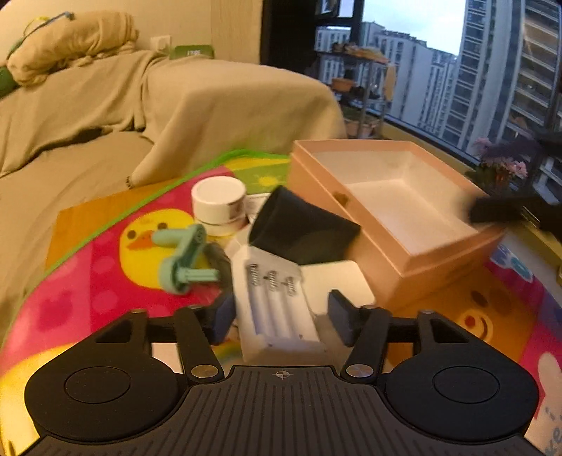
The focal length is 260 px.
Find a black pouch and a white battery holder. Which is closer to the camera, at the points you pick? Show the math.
Black pouch: at (302, 232), depth: about 18.1 cm
White battery holder: at (274, 309), depth: about 14.2 cm
Comparison: 14.2 < 18.1
Closer: white battery holder
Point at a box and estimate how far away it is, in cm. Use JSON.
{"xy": [397, 210], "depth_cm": 31.9}
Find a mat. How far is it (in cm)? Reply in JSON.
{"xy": [105, 277], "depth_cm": 19.3}
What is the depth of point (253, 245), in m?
0.178
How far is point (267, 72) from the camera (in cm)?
40.3
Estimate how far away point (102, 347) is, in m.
0.058
